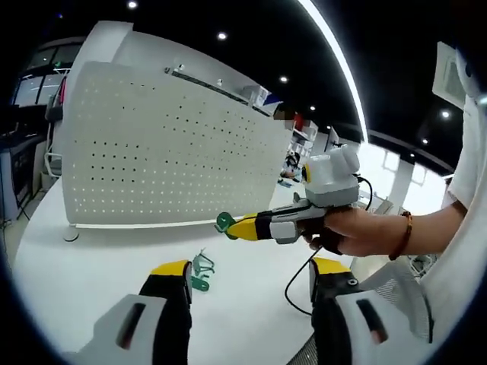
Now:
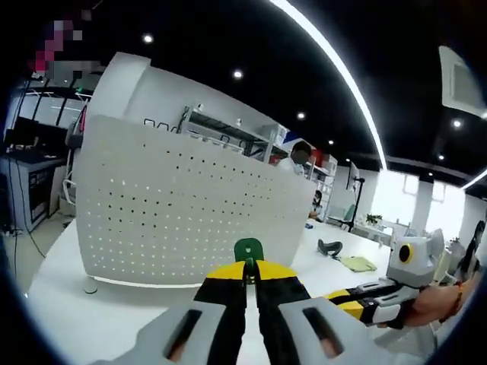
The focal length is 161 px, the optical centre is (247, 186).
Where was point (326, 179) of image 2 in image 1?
[305, 143]
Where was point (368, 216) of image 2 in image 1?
hidden
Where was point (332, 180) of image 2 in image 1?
[311, 145]
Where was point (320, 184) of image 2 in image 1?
[299, 147]
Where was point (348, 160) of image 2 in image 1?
[328, 127]
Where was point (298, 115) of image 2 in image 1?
[281, 79]
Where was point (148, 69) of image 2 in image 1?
[130, 33]
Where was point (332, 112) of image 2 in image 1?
[317, 80]
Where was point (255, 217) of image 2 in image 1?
[230, 154]
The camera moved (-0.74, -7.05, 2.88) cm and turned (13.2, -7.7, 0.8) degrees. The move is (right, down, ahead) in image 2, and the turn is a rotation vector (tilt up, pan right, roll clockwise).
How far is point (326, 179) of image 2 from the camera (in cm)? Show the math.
Match in image 1: (305, 143)
Lens distortion: too large to triangulate
Depth ≈ 464.0 cm
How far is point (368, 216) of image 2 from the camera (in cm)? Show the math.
Match in image 1: hidden, so can't triangulate
Depth ≈ 310.6 cm
